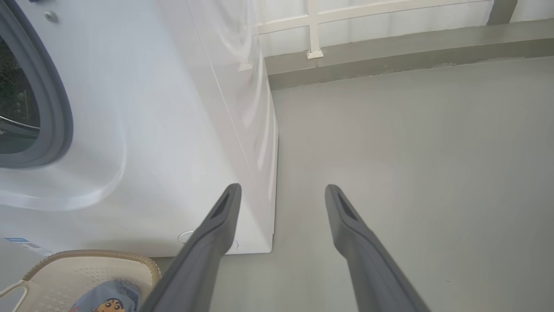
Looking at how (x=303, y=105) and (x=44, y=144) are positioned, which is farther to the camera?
(x=303, y=105)

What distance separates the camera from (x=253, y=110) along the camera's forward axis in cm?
38.1

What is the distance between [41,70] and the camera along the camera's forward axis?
191 mm

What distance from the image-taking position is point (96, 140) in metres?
0.25

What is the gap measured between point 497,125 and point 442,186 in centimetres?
32.5

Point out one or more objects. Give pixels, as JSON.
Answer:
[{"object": "blue label", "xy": [21, 243]}]

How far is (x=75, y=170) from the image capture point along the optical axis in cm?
29.5

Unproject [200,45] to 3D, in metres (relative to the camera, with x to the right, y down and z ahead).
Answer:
(-0.067, -0.114, 0.189)

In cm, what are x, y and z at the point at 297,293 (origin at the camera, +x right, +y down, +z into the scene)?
(4.2, 22.7, 39.8)

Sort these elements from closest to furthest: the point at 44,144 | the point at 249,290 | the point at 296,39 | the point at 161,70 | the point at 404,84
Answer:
the point at 161,70 < the point at 44,144 < the point at 249,290 < the point at 404,84 < the point at 296,39

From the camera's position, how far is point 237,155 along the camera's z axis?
27.4 cm

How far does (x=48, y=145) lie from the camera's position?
0.854 ft

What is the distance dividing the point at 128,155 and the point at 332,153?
1.747ft

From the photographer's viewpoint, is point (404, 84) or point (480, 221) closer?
point (480, 221)

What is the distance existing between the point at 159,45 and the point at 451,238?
0.56 m

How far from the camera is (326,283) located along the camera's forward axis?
1.315 feet

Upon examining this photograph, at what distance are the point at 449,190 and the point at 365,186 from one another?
188mm

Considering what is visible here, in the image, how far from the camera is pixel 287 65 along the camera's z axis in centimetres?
100.8
